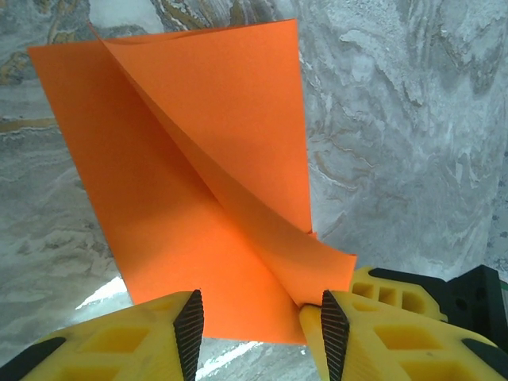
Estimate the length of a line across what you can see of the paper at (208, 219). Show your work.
Actual span ≈ 12.8 cm
Opposite edges: (161, 34), (239, 339)
Span in pixels = √((239 - 161)² + (339 - 34)²) = 315 px
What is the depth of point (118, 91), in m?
0.091
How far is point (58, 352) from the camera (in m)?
0.058
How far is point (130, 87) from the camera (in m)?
0.093
